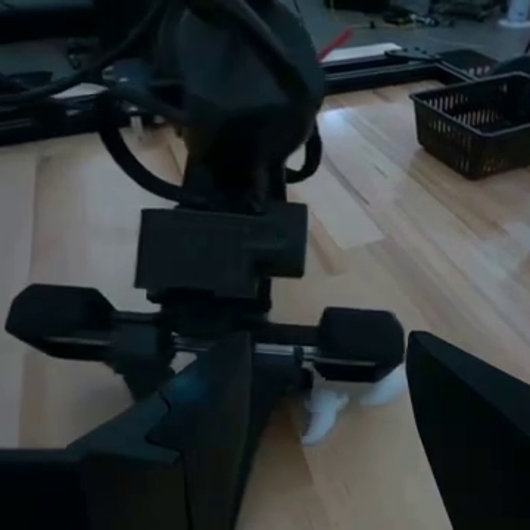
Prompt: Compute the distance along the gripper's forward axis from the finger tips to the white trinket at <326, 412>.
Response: Looks like 12.3 centimeters.

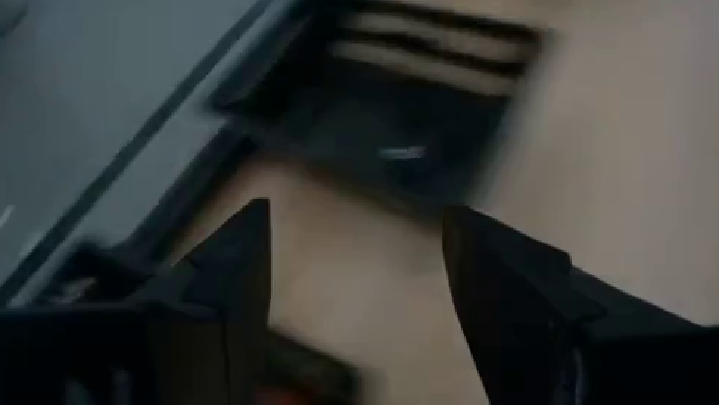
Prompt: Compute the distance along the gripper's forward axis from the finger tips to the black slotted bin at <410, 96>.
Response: Looks like 18.9 centimeters.

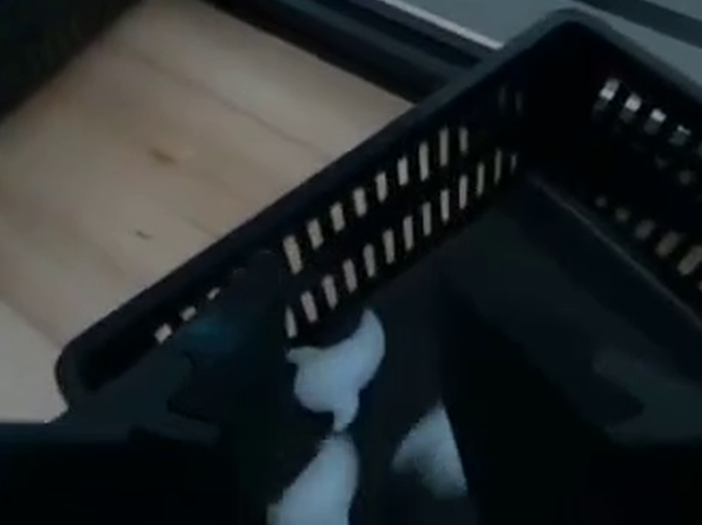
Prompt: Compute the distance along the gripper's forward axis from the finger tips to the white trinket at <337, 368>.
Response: Looks like 5.0 centimeters.

